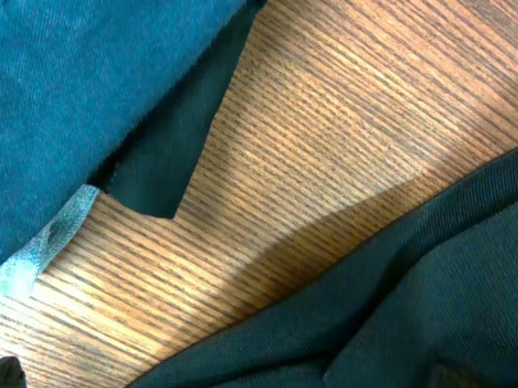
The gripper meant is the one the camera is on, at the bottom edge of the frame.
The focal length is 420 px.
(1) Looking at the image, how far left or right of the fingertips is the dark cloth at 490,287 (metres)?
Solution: 0.081 to the right
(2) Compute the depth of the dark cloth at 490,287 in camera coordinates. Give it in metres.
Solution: 0.128
